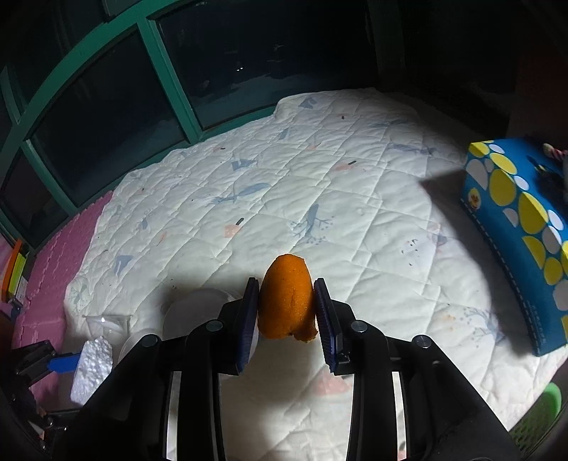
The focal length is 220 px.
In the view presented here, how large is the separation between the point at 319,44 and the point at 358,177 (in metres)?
0.45

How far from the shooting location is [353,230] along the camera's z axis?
8.99 inches

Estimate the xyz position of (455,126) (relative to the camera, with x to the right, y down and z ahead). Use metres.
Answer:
(0.363, -0.220, 0.322)

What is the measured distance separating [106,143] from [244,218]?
0.59m

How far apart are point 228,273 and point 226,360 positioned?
0.564 ft

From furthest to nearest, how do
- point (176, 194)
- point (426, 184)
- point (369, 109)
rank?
point (369, 109)
point (176, 194)
point (426, 184)

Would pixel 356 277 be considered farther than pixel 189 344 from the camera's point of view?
Yes

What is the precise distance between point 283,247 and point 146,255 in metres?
0.22

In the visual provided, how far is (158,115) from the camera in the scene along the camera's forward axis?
477 millimetres

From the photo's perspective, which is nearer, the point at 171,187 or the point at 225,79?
the point at 171,187

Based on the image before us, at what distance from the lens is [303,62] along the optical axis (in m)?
0.46

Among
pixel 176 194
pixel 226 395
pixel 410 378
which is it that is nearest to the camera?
pixel 410 378

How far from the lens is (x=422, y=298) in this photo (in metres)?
0.16

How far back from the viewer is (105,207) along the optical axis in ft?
1.41

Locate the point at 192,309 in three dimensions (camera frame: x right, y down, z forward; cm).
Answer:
(-8.2, 7.1, 17.2)

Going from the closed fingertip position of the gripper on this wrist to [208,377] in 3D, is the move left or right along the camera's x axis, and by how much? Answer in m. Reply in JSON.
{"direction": "left", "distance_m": 0.025}

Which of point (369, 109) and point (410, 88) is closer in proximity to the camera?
point (369, 109)

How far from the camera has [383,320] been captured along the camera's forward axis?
0.526 ft

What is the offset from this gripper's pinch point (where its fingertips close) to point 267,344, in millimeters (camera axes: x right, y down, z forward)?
(-17, 64, 43)

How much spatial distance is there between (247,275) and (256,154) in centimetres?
25.3

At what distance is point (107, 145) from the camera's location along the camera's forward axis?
474 millimetres

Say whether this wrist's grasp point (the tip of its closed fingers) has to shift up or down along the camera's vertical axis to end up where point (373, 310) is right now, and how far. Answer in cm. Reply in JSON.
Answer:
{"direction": "down", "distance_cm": 3.4}

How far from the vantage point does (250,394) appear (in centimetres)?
14.4

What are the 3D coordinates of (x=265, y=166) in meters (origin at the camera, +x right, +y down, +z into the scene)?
(-0.035, -0.105, 0.356)

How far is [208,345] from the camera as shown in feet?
0.22

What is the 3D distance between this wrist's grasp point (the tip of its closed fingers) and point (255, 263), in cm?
10.9

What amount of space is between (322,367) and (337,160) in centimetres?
27.9
